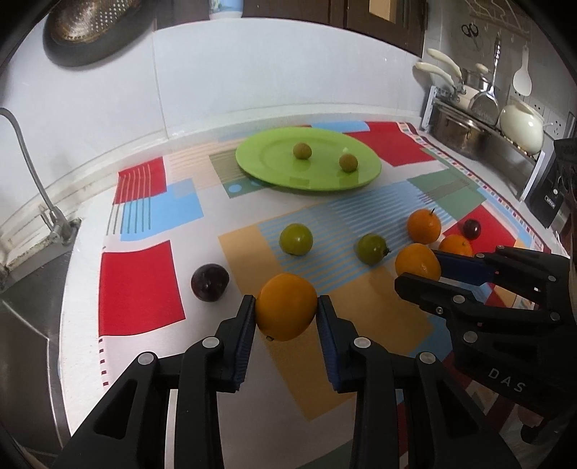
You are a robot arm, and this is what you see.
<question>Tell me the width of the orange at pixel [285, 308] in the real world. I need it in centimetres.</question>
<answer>3.0</answer>
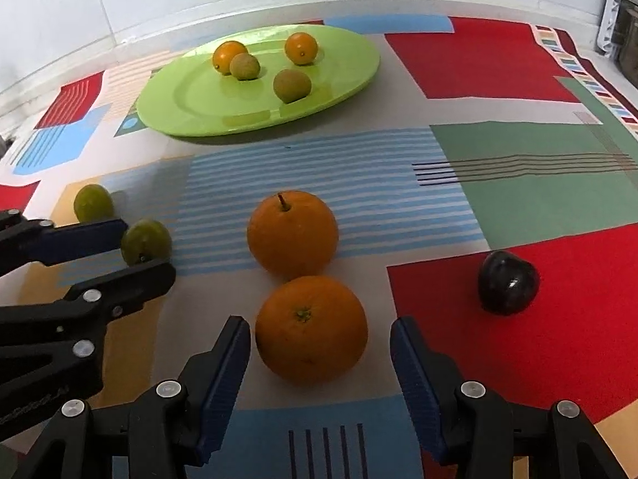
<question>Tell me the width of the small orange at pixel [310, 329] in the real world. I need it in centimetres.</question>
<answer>4.0</answer>
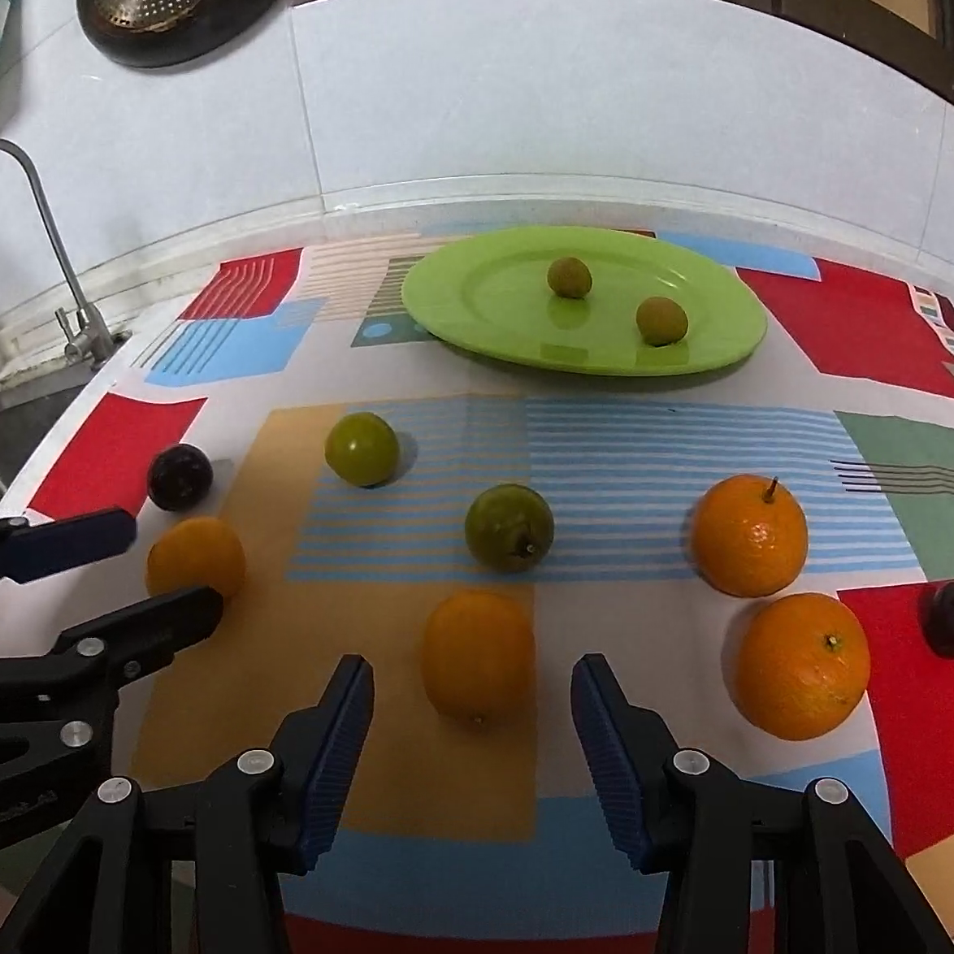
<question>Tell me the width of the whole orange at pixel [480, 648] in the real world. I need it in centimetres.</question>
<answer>2.8</answer>
